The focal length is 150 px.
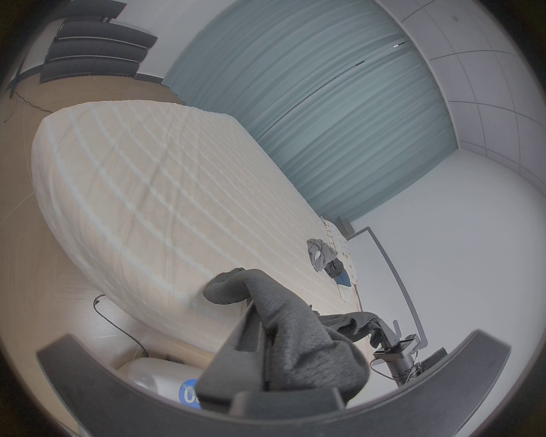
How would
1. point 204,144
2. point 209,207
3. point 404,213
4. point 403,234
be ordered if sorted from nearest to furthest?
1. point 209,207
2. point 204,144
3. point 403,234
4. point 404,213

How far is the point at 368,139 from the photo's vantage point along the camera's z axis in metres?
1.384

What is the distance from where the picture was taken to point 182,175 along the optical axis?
0.391 metres

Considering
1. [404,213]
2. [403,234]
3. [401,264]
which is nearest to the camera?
[401,264]

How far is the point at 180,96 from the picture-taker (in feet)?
4.358

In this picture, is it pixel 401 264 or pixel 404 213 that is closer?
pixel 401 264

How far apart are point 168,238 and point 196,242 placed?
0.067 m

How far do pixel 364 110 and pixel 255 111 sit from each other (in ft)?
3.966

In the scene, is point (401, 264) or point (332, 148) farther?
point (332, 148)

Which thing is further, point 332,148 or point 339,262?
point 332,148

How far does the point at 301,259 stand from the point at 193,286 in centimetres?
55.0

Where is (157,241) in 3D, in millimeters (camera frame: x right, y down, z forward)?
(-232, 47, 250)

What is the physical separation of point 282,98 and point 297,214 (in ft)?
4.167

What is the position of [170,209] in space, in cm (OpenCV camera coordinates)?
(-24.4, -2.1, 31.0)

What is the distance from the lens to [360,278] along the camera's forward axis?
4.223 ft

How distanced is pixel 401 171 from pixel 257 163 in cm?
191.5

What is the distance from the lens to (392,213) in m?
1.555

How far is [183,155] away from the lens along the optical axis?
43.3 cm

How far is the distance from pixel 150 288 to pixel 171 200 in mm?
213

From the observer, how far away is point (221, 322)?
10.50 inches

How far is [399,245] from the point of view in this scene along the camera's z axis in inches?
48.23

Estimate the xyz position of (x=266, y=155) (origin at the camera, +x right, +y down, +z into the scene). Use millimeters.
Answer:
(-58, -594, 1325)

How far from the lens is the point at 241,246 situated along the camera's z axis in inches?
17.22
